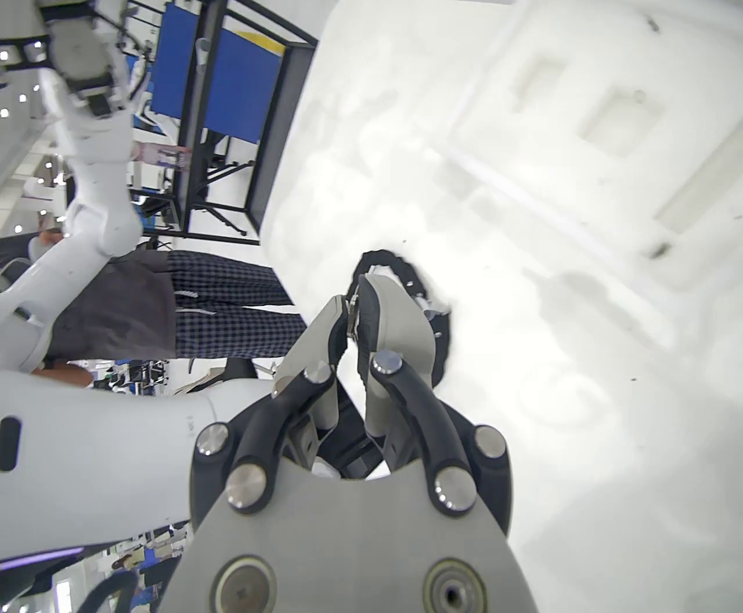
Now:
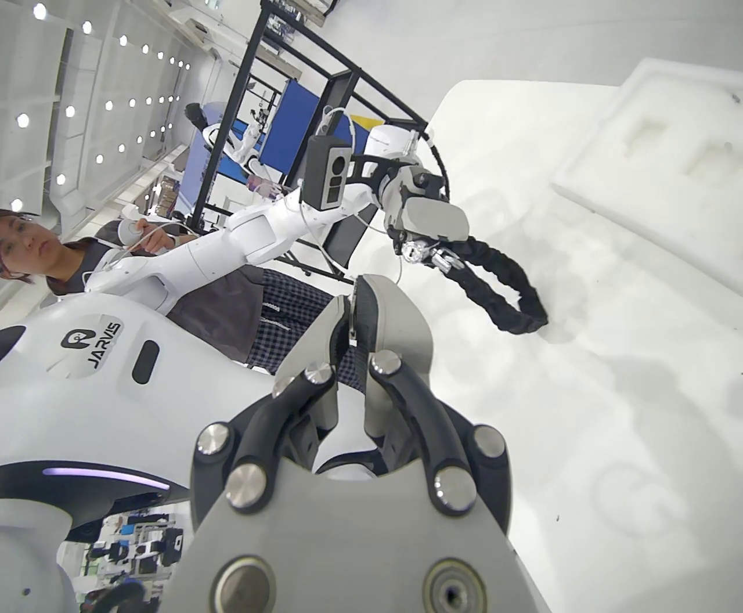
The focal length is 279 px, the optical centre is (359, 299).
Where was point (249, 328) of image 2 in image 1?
[166, 323]
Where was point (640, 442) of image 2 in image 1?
[523, 437]
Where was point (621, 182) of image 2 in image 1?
[507, 149]
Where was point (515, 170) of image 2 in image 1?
[405, 123]
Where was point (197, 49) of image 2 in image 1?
out of view
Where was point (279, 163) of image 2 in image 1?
[170, 109]
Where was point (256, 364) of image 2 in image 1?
[187, 356]
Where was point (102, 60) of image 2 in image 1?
out of view
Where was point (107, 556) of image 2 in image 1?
hidden
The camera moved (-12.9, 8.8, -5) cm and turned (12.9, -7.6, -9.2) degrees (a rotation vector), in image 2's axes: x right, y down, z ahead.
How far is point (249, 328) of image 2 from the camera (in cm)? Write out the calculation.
In image 1: (166, 323)
Lens distortion: small
Without the rotation = (166, 323) rotated by (-12.9, 7.6, 9.2) degrees = (205, 356)
Parallax in x = 205 - 249 = -44 px
Pixels from centre = 205 - 359 = -154 px
Depth = (focal length * move right - pixels from centre * move ahead) / parallax = (279 * (-12.9) - (-154) * (-5)) / (-44) = (-3599.1 - 770) / (-44) = -4369.1 / (-44) = 99.3 cm
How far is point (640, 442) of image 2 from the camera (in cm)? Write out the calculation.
In image 1: (523, 437)
Lens distortion: too large to triangulate
Depth: about 28.3 cm
